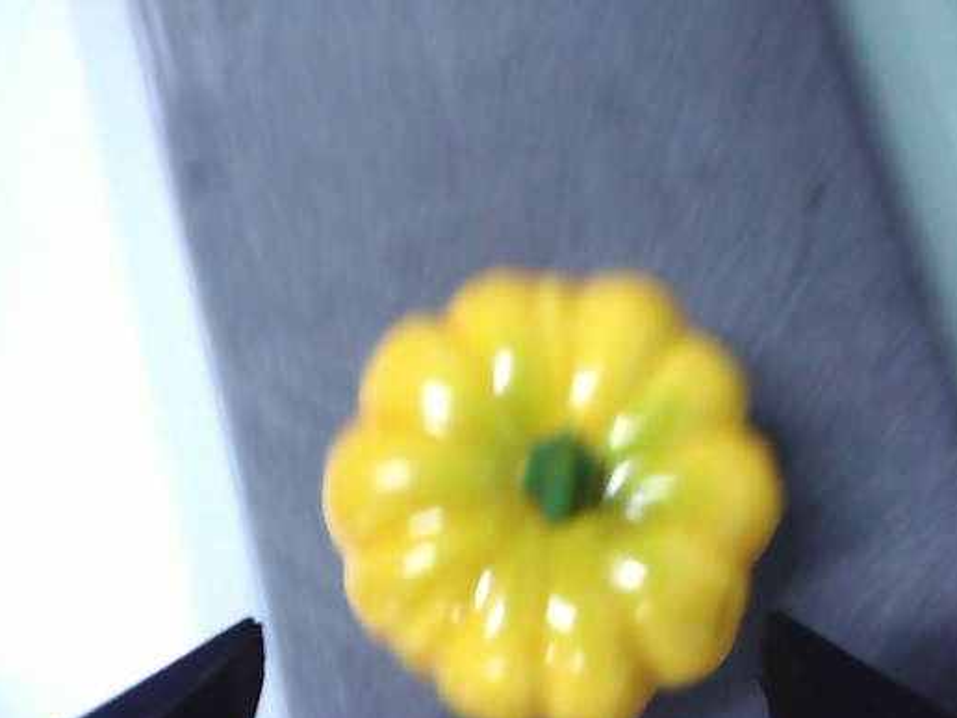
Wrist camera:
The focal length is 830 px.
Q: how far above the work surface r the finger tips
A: 57 millimetres
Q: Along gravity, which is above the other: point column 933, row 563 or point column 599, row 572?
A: Point column 599, row 572
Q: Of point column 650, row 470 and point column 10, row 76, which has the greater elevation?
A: Point column 650, row 470
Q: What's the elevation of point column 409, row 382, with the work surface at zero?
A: 49 millimetres
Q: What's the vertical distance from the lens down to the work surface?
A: 183 millimetres
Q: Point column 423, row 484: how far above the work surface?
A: 51 millimetres
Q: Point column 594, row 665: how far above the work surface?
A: 46 millimetres
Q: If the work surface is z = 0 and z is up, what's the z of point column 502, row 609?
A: 49 millimetres
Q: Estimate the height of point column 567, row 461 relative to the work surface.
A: 55 millimetres
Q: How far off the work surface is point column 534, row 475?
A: 52 millimetres
